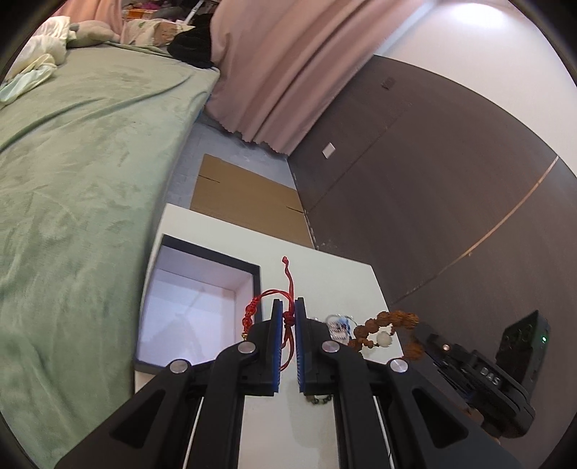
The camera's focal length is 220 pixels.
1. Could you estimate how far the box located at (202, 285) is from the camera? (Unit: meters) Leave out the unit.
0.234
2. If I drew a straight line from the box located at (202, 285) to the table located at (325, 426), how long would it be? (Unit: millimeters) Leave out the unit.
227
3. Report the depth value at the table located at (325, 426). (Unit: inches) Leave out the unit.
8.0
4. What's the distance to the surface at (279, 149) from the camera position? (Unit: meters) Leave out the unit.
1.605
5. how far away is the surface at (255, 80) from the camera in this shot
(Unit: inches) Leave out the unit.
44.5
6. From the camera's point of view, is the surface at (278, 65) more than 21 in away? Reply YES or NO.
YES.
